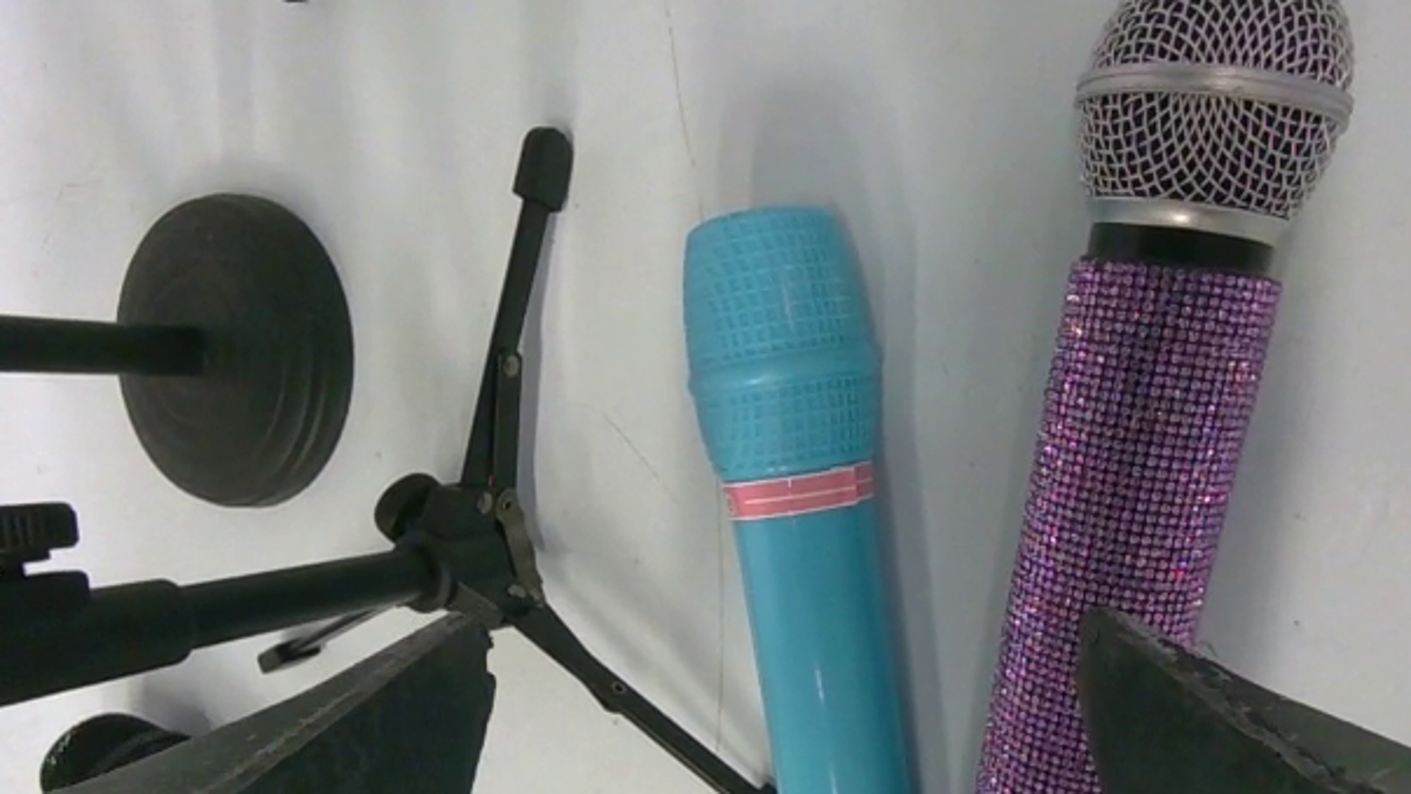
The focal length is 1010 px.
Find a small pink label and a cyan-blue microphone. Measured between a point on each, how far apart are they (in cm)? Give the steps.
Small pink label: pixel (841, 488), depth ≈ 23.3 cm
Cyan-blue microphone: pixel (780, 338), depth ≈ 22.4 cm
Gap across the image ≈ 3.6 cm
Depth gap = 23.3 − 22.4 = 0.9 cm
Distance = √(gap across the image² + depth gap²) = √(3.6² + 0.9²) = 3.7 cm
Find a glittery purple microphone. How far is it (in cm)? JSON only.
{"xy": [1213, 90], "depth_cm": 17.6}
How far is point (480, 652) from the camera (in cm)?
14.6
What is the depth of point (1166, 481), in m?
0.196
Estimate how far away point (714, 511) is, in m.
0.284
